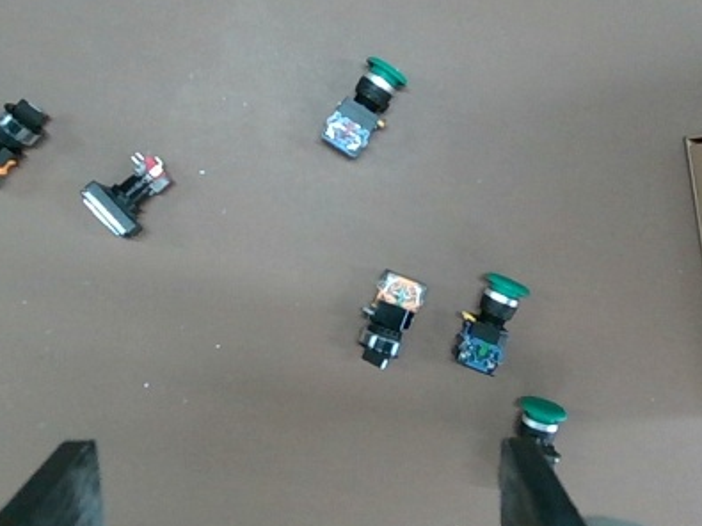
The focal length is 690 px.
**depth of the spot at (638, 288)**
593 mm

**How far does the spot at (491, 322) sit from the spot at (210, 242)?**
241 mm

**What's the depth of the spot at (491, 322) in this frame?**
574 mm

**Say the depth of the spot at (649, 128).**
580 mm

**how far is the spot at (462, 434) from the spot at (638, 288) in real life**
196 mm

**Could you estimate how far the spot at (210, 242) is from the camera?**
570 mm

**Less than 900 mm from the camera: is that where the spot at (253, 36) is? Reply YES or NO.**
YES

